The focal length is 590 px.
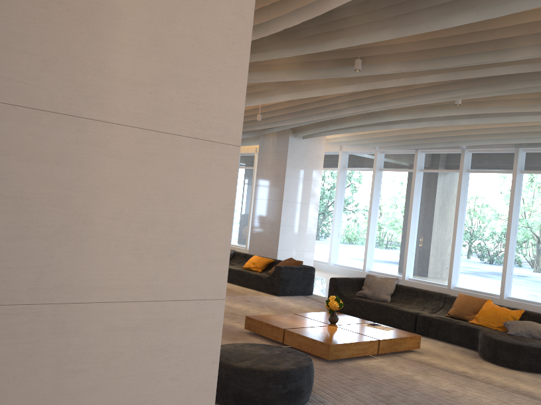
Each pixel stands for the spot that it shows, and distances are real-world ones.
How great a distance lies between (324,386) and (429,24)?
362 cm

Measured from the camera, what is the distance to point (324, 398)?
5155 mm

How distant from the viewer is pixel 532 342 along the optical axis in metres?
6.96

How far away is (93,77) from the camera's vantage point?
2.04 metres

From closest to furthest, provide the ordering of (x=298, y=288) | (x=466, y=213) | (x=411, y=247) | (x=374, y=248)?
(x=298, y=288) → (x=466, y=213) → (x=411, y=247) → (x=374, y=248)

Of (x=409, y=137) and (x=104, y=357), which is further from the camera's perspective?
(x=409, y=137)

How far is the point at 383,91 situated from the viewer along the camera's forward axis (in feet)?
31.0

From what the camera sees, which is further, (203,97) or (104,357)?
(203,97)

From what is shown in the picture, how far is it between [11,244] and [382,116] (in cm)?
982

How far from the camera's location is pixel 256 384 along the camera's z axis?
4.61 m

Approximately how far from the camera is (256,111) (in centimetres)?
1339

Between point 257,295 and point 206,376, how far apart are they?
8.56m

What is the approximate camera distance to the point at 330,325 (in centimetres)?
752

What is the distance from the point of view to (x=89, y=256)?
2.06 metres

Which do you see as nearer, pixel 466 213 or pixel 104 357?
pixel 104 357

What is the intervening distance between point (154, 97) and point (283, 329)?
521 cm

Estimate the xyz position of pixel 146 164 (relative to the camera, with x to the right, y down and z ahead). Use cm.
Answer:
(-45, -14, 217)

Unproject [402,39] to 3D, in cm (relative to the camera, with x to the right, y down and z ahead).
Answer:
(156, -193, 691)

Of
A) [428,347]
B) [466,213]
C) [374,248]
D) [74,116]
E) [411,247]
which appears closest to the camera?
[74,116]

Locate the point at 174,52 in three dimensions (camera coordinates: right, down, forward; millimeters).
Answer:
(-352, -551, 2212)

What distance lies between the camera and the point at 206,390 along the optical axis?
2.37 meters

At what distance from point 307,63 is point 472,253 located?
7.47m

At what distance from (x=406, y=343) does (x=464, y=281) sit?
6975 mm
